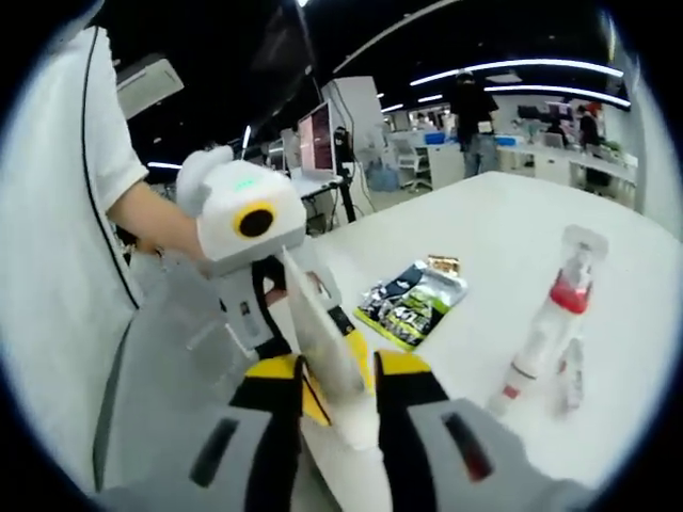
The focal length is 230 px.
Question: What's the depth of the surface at (376, 317) in this frame?
Answer: 30.6 centimetres

Question: Guess how far the surface at (270, 174) is from the lens.
Answer: 12.4 centimetres

Question: distance the surface at (270, 174) and the surface at (376, 317)
Answer: 24.6 centimetres

Question: Are the camera and the surface at (465, 345) separated by more than 50 centimetres? Reply YES or NO.
Answer: NO

Question: What's the depth to the surface at (267, 372)?
Answer: 8.4 centimetres

Question: Depth comparison between the surface at (374, 124) and the surface at (490, 260): which is farther?
Answer: the surface at (374, 124)

Question: Tell me the distance between the camera and the surface at (346, 325).
Answer: 14.7 centimetres

Question: From the surface at (267, 372), how far is the surface at (490, 260)?
Answer: 40.1 centimetres

